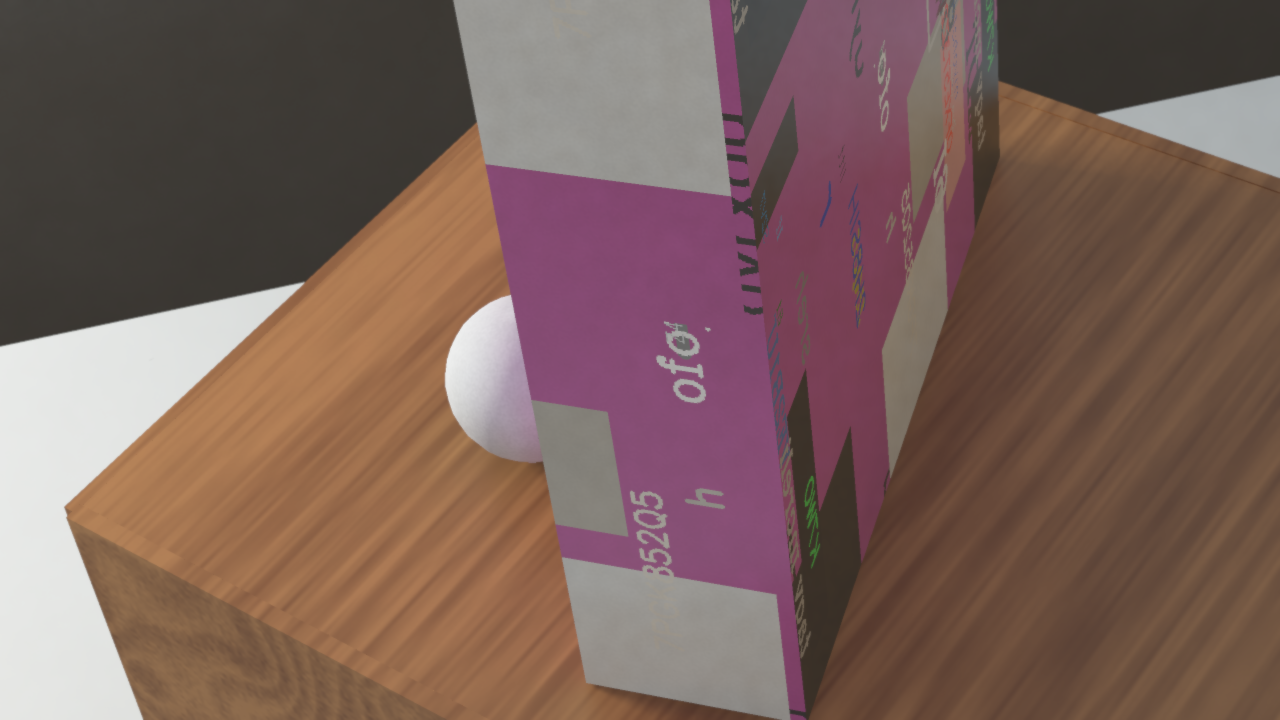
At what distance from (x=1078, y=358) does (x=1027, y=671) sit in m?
0.104

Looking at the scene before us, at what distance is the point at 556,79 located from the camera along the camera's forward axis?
512 mm

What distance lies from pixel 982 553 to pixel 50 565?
1.790 ft

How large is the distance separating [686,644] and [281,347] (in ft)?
0.570

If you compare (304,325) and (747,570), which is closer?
(747,570)

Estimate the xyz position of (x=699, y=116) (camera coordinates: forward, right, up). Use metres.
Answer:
(0.508, 0.011, 0.045)

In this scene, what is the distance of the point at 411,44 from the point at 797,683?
81.1cm

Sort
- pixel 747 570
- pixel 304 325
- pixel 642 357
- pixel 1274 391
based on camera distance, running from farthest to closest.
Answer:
pixel 304 325, pixel 1274 391, pixel 747 570, pixel 642 357

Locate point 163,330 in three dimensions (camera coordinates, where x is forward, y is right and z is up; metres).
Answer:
(1.196, -0.208, 0.013)

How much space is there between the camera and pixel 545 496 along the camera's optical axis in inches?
27.28

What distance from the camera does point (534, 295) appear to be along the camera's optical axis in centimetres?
55.7

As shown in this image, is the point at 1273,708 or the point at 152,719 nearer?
the point at 1273,708

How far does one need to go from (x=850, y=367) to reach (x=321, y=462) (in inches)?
6.27

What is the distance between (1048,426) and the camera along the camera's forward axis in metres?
0.691

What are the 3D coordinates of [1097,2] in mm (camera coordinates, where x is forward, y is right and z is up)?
(1451, 242, 189)

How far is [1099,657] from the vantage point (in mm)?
638

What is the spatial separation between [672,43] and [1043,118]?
0.299 m

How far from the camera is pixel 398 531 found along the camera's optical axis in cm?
69.0

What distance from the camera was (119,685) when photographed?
1.055m

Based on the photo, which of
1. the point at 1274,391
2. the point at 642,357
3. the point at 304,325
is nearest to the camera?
the point at 642,357

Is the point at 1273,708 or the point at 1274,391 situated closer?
the point at 1273,708

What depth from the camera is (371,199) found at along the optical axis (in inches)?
56.98

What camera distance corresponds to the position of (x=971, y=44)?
70.2 centimetres
